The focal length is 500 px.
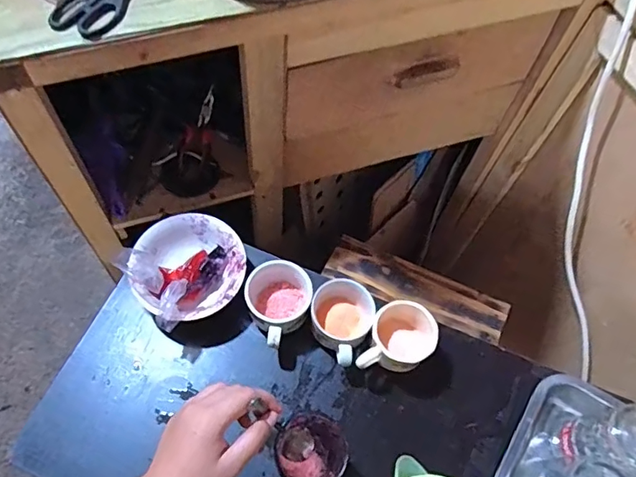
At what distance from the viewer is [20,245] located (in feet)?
4.764

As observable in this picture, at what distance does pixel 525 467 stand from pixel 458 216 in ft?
2.105

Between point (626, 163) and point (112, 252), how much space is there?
78.5cm

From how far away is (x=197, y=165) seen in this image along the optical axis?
802 mm

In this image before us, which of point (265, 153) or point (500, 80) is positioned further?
point (500, 80)

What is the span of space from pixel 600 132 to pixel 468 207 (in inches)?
14.19

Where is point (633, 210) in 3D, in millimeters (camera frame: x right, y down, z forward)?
(449, -39, 767)

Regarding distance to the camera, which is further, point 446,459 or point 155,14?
point 446,459

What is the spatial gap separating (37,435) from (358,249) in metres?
0.559

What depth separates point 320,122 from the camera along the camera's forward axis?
73.9cm

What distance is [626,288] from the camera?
808 mm

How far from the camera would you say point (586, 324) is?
0.886 meters

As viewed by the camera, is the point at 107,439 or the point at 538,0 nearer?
the point at 107,439

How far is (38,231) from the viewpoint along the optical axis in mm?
1470

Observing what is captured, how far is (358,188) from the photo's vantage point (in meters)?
1.050

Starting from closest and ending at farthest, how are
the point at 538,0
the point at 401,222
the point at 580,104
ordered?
the point at 538,0
the point at 580,104
the point at 401,222

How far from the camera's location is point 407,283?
83.1 centimetres

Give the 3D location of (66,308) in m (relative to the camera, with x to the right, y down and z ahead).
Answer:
(-0.726, 0.200, 1.356)

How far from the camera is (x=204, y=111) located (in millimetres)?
772

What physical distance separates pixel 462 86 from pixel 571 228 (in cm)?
28.5

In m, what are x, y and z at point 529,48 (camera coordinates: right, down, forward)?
(0.312, -0.284, 0.790)

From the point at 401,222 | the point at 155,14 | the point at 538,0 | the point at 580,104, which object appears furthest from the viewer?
the point at 401,222

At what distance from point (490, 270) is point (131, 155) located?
784mm
